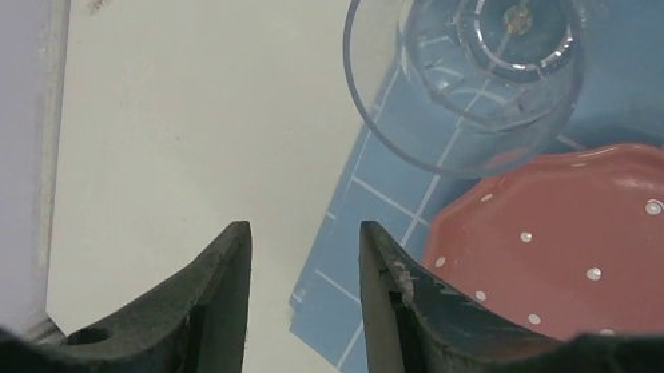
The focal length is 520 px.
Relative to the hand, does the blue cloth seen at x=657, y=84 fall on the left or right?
right
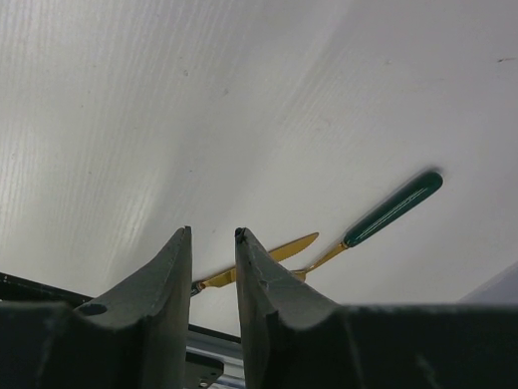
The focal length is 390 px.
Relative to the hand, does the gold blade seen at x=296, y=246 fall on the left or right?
right
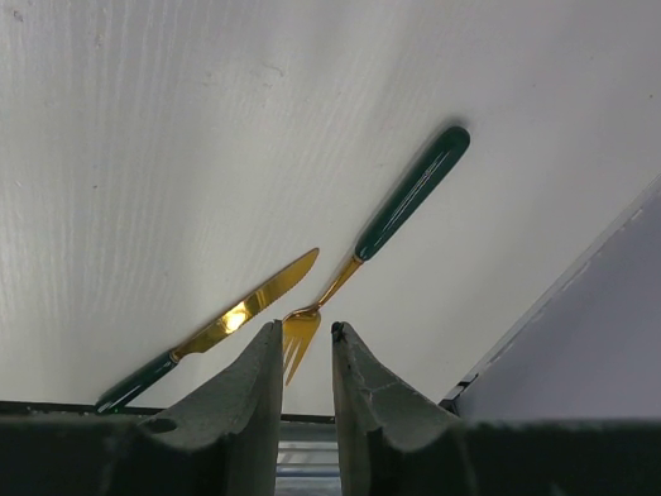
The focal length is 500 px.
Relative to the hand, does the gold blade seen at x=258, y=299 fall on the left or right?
left
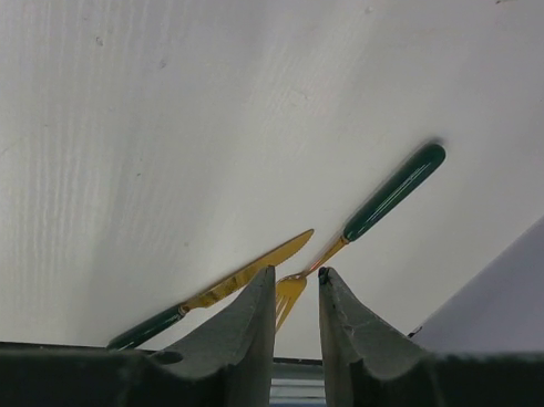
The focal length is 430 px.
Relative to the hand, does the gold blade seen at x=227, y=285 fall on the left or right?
left
